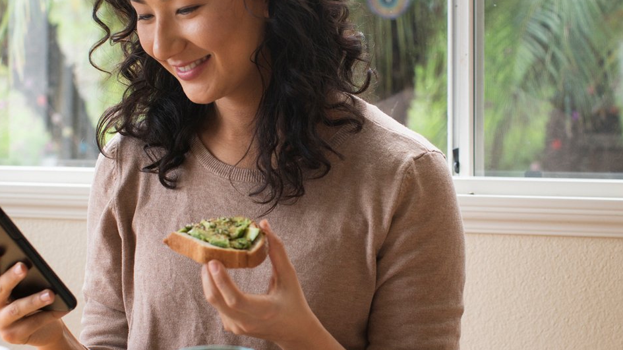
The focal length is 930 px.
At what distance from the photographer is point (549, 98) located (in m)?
2.19

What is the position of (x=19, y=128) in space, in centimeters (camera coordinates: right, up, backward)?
(-81, 13, -258)

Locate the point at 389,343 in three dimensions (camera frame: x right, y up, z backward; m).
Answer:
(0.12, -0.25, -1.38)

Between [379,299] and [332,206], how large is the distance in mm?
158

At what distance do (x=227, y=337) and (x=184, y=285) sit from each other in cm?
11

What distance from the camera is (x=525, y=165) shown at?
221 centimetres

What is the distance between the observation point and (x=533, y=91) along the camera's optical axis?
2.20 metres

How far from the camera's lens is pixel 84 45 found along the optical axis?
8.26ft

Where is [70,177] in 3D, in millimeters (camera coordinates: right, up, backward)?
(-638, -7, -2478)

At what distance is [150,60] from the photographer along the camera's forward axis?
1615 millimetres

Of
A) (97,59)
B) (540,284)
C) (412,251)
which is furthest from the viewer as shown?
(97,59)

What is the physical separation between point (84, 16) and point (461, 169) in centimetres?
109

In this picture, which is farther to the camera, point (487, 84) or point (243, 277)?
point (487, 84)

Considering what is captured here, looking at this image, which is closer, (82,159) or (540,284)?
(540,284)

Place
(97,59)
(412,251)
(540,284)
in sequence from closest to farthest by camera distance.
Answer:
(412,251) → (540,284) → (97,59)

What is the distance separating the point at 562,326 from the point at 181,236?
120cm

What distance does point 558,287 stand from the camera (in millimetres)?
2105

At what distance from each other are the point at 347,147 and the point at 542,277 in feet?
2.74

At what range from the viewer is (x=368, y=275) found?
4.64ft

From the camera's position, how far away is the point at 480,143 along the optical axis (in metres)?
2.23

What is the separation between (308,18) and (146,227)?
1.40 ft

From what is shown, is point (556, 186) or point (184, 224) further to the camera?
point (556, 186)

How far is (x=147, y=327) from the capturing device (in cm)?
146
